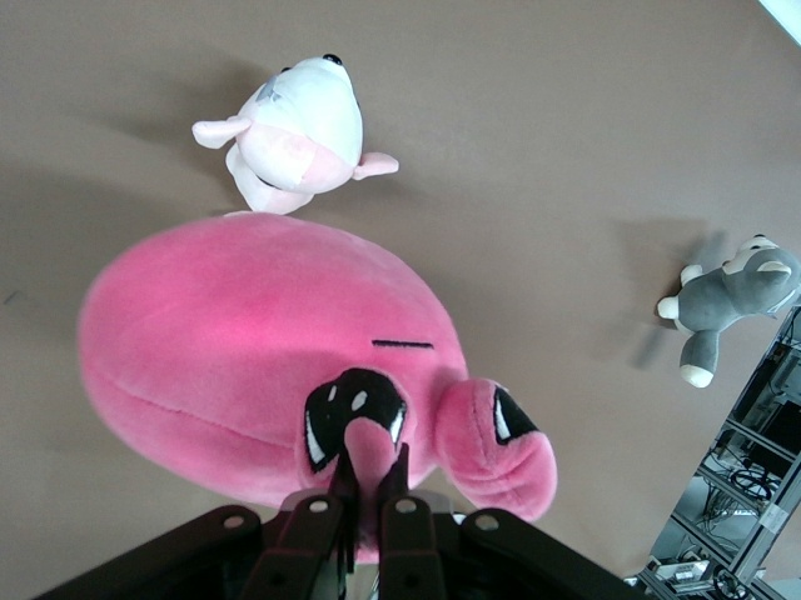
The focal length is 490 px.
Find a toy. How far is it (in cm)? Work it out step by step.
Position in the image: (295, 150)
Edge pixels: (260, 86), (319, 192)
Size in pixels = √((319 − 260)² + (192 − 86)²) = 121 px
Real size ≈ 9.1 cm
Distance from the camera = focal length × real size ÷ size in pixels = 490 × 9.1 ÷ 121 = 36.9 cm
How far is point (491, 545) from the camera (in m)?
0.10
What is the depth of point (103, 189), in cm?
46.4
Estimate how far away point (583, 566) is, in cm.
9.6
